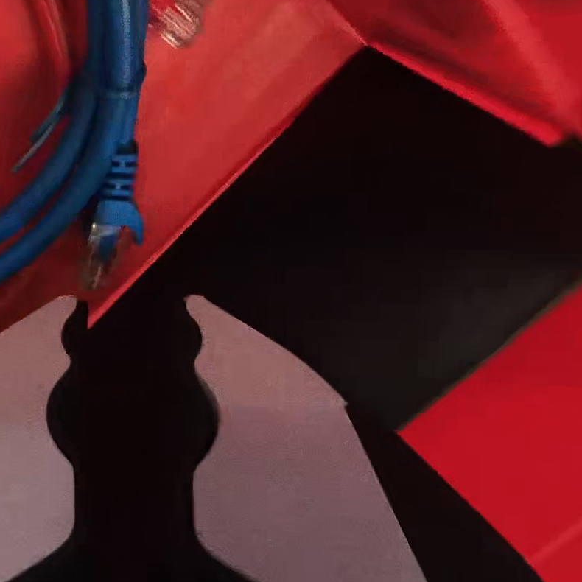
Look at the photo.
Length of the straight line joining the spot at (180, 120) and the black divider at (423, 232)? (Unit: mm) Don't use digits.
sixty-three millimetres

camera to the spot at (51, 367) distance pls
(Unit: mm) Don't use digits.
ninety-five millimetres

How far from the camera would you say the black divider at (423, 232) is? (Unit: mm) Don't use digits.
one hundred forty-one millimetres

